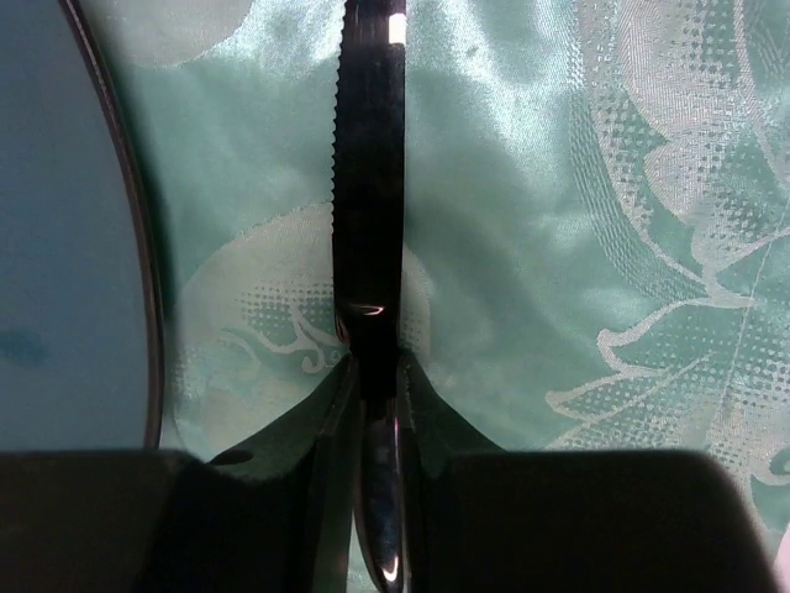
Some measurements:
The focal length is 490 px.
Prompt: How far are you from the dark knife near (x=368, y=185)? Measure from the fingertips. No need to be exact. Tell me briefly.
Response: The gap from the gripper tips to the dark knife near (x=368, y=185) is around 5 cm.

